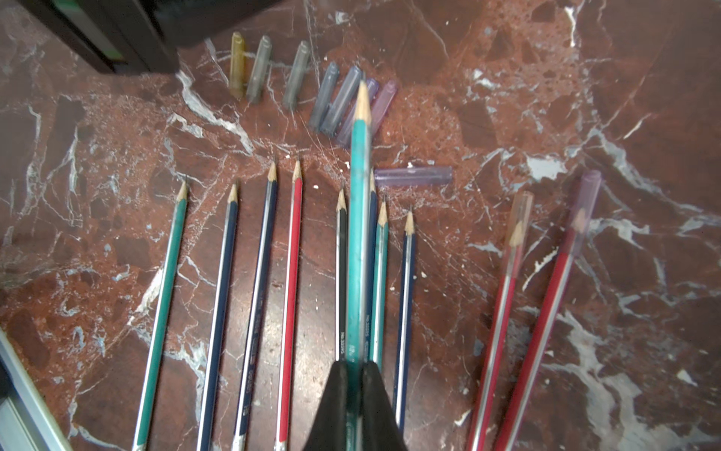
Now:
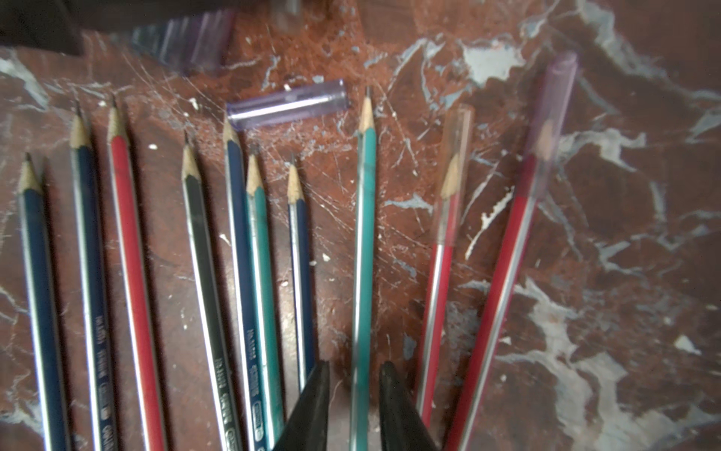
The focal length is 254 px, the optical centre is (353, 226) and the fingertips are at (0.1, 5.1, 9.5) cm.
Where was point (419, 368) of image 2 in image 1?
[485, 364]
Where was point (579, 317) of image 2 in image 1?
[605, 344]
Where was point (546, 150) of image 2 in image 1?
[581, 227]
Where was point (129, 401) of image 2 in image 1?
[265, 356]
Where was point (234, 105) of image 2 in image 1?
[379, 171]
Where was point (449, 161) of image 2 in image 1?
[516, 224]
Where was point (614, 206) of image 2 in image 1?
[628, 270]
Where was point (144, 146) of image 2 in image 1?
[310, 185]
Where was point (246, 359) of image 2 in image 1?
[363, 335]
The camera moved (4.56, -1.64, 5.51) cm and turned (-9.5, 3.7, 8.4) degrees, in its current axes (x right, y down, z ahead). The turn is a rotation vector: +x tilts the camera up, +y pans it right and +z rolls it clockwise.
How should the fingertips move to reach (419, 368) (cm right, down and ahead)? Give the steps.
In image 1: (485, 364)
Lens distortion: small
With the camera's turn undone = (485, 364) rotated by (9.5, -3.7, -8.4) degrees = (471, 293)
Parallax in y = 293 - 368 = -75 px
Pixels from centre = 293 - 226 = 67 px
Depth = (focal length * move down - pixels from centre * move ahead) / parallax = (254 * (-1.64) - 67 * 5.51) / (-75) = (-416.56 - 369.17) / (-75) = -785.73 / (-75) = 10.5 cm
Right of the camera: about 2.7 cm
Down from the camera: about 5.4 cm
From the fingertips = (right, down, depth) - fingertips = (2.7, 5.4, 10.5) - (0.1, 5.1, 9.5) = (2.6, 0.3, 1.0) cm
Between the fingers? maybe
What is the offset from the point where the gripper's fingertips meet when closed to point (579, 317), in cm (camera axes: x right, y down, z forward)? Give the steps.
In image 1: (605, 344)
Lens distortion: small, but non-square pixels can throw off triangulation
Depth by eye: about 9.5 cm
Right of the camera: about 8.5 cm
Down from the camera: about 3.1 cm
From the fingertips = (right, down, depth) - fingertips = (8.5, 3.1, 9.5) - (0.1, 5.1, 9.5) = (8.4, -2.0, 0.0) cm
Between the fingers? no
